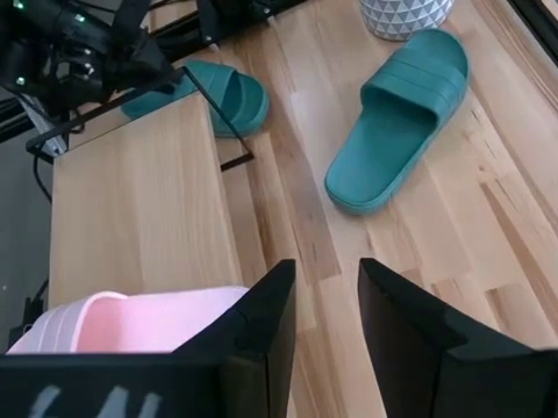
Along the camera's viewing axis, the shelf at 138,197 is 0.392m out.
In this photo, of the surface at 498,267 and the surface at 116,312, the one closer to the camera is the surface at 116,312.
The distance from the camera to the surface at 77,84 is 0.461m.
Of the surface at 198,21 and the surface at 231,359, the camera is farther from the surface at 198,21.
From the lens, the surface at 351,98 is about 0.531m away.
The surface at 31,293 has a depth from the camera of 1.761m.
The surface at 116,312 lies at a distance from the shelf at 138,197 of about 0.130m.
